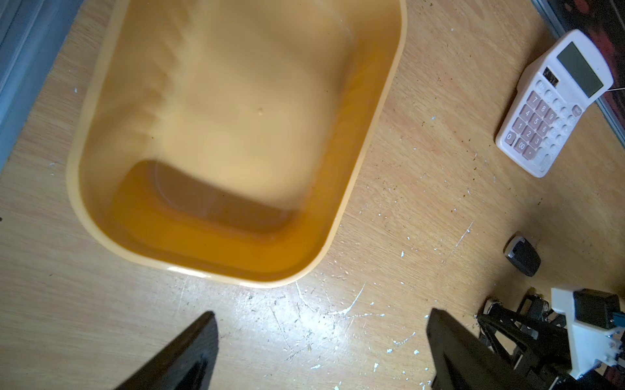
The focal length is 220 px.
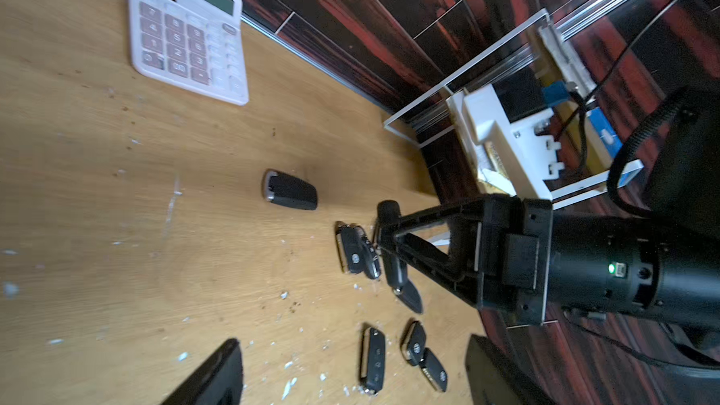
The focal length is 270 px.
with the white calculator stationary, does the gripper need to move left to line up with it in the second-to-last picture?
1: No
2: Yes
1
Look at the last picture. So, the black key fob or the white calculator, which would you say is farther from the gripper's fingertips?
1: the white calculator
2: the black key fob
1
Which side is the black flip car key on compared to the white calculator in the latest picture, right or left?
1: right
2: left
1
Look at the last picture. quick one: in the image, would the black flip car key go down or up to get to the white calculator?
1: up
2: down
1
